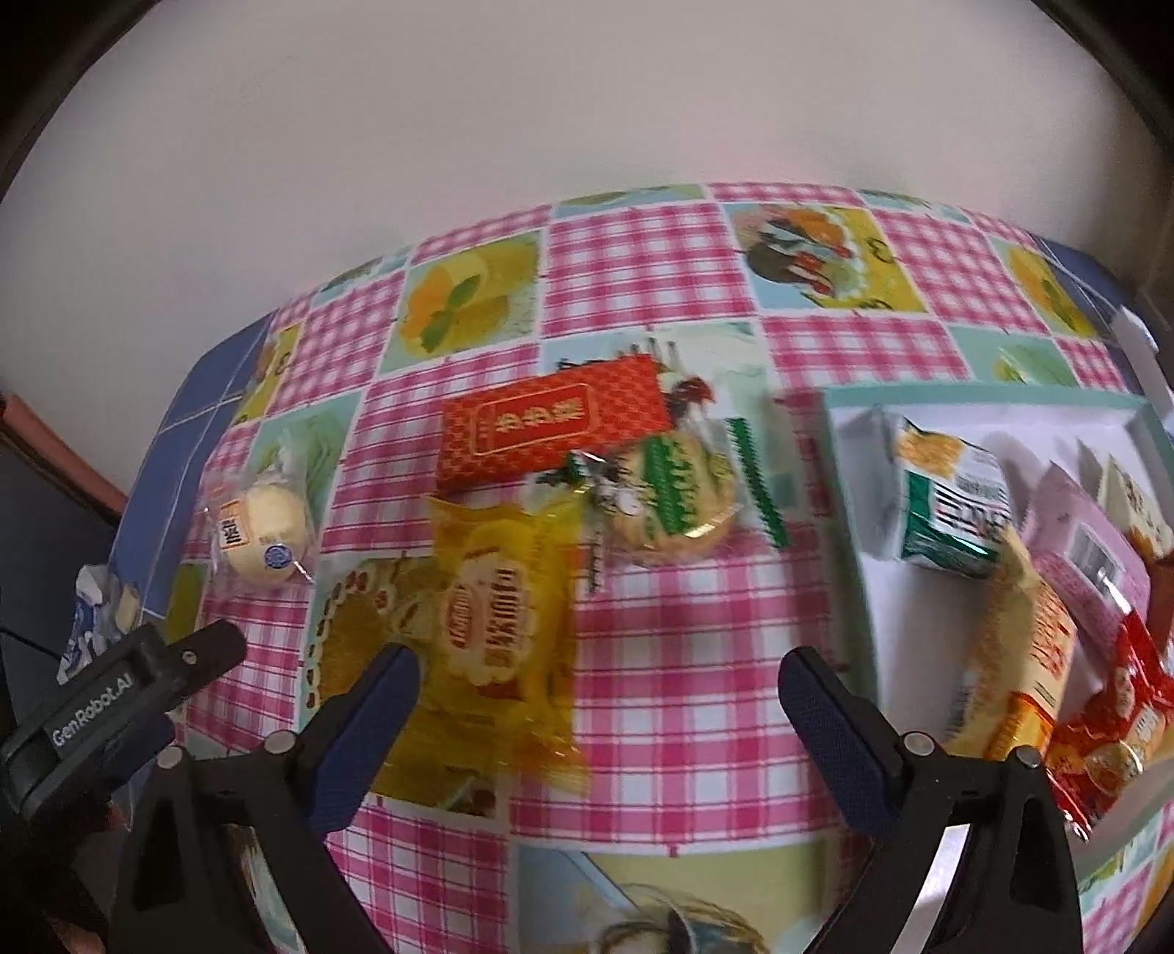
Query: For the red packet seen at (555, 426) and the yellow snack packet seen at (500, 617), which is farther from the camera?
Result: The red packet.
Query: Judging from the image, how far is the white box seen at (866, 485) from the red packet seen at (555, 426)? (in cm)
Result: Approx. 13.6 cm.
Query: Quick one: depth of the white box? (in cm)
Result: Approx. 14.9 cm.
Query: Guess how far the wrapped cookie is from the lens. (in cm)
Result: Approx. 16.4 cm.
